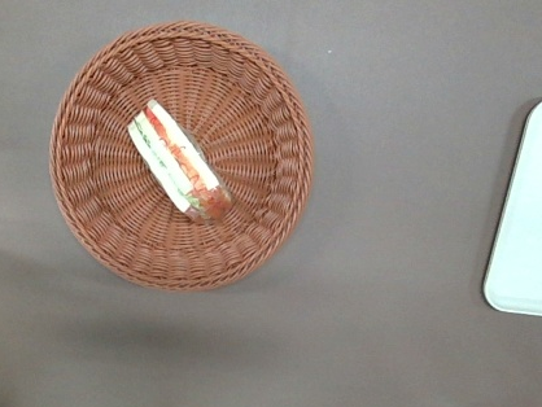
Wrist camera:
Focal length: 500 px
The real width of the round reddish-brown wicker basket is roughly 29.2 centimetres.
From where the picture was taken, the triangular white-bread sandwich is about 51.0 centimetres away.
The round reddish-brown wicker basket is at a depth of 58.6 centimetres.
